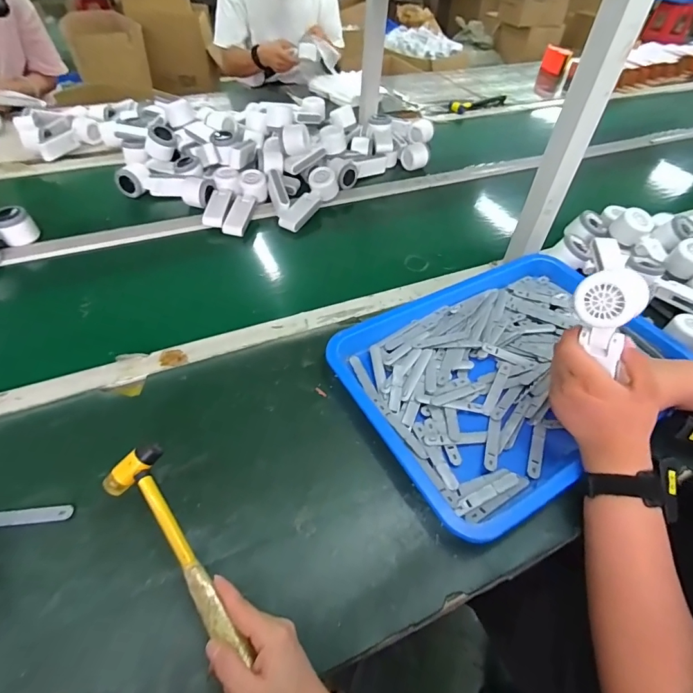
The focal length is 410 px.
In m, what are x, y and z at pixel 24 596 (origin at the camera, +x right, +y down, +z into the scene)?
(-0.315, 0.245, 0.400)

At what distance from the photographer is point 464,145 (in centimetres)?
140.1

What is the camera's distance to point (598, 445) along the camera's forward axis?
0.439 m

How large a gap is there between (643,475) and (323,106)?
41.99 inches

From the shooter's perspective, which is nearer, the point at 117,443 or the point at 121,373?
the point at 117,443

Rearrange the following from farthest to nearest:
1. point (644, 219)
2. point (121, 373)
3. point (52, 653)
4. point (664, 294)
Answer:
point (644, 219) > point (664, 294) > point (121, 373) > point (52, 653)

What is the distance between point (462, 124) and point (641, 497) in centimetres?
128.5

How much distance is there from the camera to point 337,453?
0.524m

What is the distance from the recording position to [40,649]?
14.85 inches

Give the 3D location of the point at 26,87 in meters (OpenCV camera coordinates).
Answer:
(-1.008, -0.817, 1.286)

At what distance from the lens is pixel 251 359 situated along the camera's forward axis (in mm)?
598

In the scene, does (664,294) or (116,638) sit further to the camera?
(664,294)

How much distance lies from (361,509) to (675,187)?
2657mm

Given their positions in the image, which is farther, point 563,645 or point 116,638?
point 563,645

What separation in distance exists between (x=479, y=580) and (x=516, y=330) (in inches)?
14.60

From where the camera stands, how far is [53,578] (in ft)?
1.349

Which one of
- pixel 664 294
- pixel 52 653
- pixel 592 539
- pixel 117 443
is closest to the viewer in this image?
pixel 52 653

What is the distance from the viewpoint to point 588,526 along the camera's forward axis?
17.48 inches

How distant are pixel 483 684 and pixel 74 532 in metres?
0.988

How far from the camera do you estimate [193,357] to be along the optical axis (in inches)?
23.62

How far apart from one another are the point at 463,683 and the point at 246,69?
199.2cm

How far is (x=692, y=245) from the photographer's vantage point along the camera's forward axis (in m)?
0.697

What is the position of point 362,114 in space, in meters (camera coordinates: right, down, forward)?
(0.047, -0.664, 1.167)
